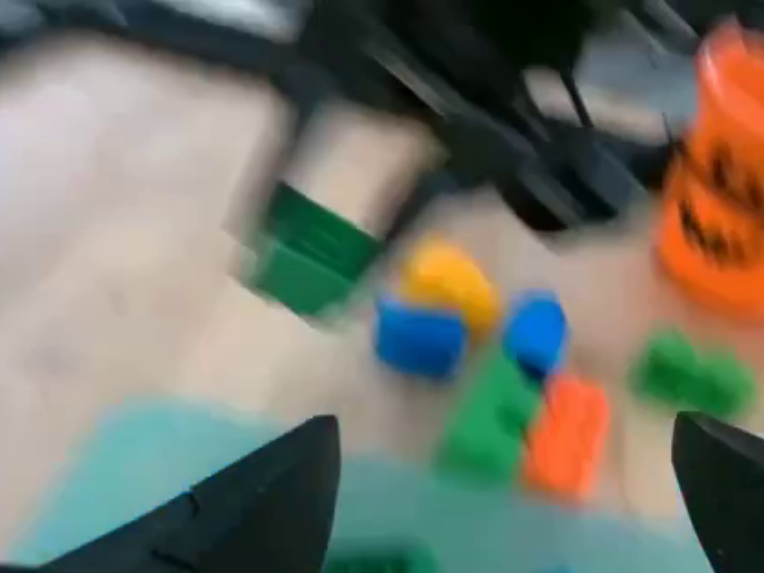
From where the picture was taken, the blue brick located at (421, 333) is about 0.300 meters away.
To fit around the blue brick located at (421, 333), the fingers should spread 0.047 meters.
